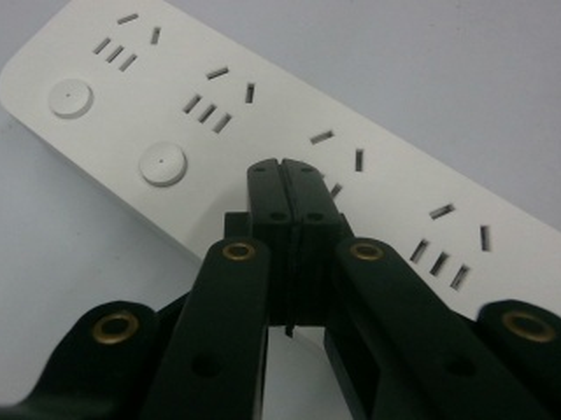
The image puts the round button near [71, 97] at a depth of thirteen centimetres.
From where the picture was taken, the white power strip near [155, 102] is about thirteen centimetres away.
